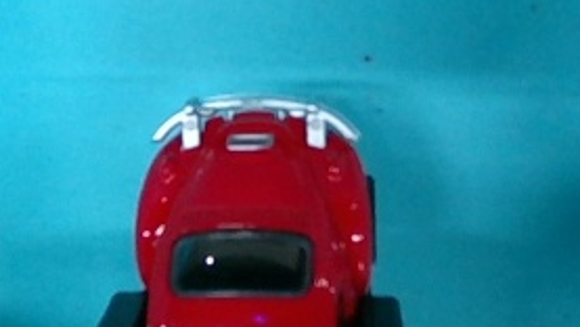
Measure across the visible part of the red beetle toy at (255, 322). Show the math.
Physical span ≈ 3.4 cm
Opposite edges: (147, 322), (352, 322)
Span in the image = 352 - 147 = 205 px
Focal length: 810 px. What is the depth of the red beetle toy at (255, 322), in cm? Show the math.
Distance = focal length · physical span / span in the image = 810 · 3.4 / 205 = 13.4 cm
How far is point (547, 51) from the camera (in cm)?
19.5
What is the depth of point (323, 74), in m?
0.200
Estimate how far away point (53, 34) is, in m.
0.203
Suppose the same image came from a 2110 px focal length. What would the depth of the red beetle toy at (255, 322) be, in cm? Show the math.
Distance = focal length · physical span / span in the image = 2110 · 3.4 / 205 = 35.0 cm
